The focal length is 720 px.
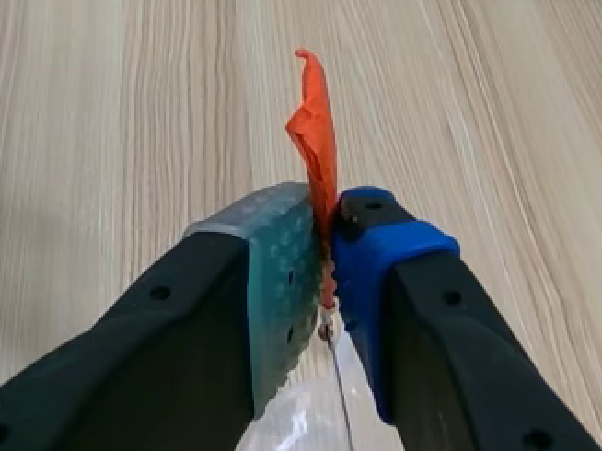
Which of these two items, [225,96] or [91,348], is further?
[225,96]

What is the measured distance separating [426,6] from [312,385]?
321mm

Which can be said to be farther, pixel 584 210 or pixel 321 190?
pixel 584 210

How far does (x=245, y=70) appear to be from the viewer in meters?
0.511

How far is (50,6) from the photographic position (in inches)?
20.78

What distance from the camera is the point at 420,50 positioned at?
536mm

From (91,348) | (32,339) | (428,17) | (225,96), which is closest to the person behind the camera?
(91,348)

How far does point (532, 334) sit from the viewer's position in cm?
42.2

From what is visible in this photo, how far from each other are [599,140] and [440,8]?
165mm

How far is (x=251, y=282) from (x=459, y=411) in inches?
1.63

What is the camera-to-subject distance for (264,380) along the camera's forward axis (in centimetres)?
11.4

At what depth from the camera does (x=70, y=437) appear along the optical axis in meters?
0.068

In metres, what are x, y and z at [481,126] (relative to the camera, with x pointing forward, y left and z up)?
(0.502, -0.129, 0.071)

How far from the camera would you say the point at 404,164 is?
479mm

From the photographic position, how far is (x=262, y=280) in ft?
0.354

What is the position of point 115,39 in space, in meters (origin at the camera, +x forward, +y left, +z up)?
(0.516, 0.128, 0.130)

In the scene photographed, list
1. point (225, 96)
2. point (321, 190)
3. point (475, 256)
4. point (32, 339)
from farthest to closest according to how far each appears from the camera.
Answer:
point (225, 96) > point (475, 256) > point (32, 339) > point (321, 190)

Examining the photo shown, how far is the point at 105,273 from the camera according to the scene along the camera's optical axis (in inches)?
16.72

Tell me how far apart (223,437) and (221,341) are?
1.5 centimetres

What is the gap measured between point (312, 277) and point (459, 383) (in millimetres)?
58

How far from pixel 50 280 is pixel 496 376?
38.1cm

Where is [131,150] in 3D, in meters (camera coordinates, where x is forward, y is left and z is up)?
(0.469, 0.105, 0.048)

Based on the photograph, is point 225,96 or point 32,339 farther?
point 225,96
